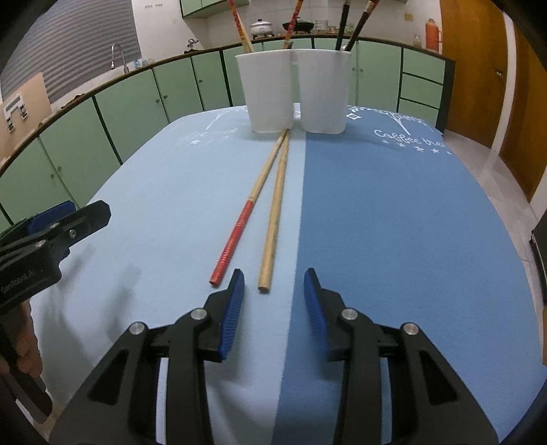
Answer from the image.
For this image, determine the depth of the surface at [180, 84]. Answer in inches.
52
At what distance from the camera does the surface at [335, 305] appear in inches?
3
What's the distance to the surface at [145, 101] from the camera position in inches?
43
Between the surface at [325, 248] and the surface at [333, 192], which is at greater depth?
surface at [333, 192]
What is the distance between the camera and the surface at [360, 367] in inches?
2
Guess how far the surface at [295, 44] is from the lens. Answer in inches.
51
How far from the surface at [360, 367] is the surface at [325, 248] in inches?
4
